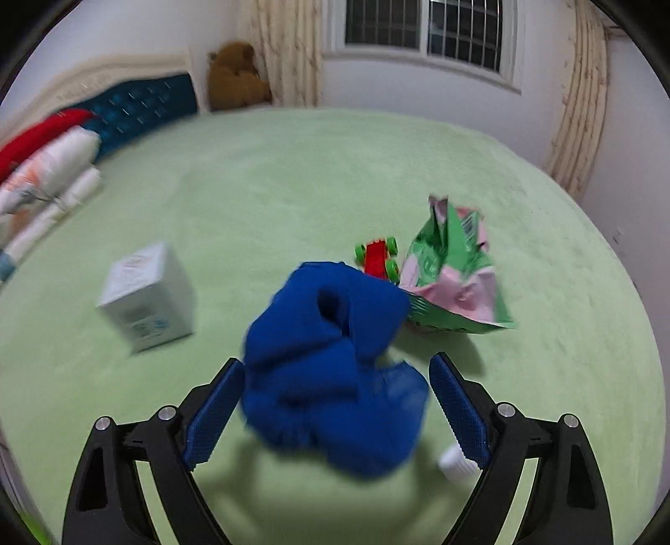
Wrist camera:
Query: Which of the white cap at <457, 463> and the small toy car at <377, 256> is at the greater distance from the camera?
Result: the small toy car
